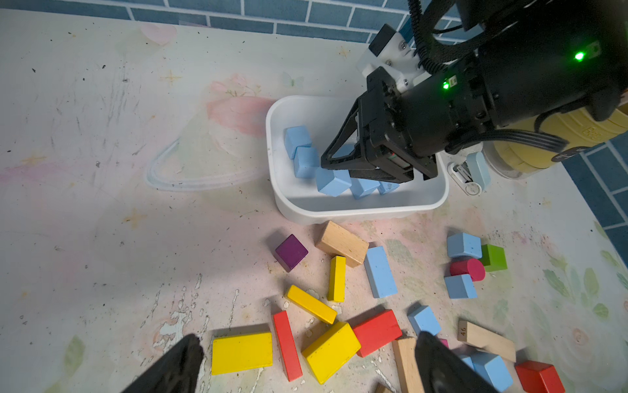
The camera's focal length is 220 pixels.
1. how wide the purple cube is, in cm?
3.3 cm.
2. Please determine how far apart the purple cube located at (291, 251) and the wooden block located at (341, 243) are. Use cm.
6.4 cm.
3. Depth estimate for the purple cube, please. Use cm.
26.0 cm.
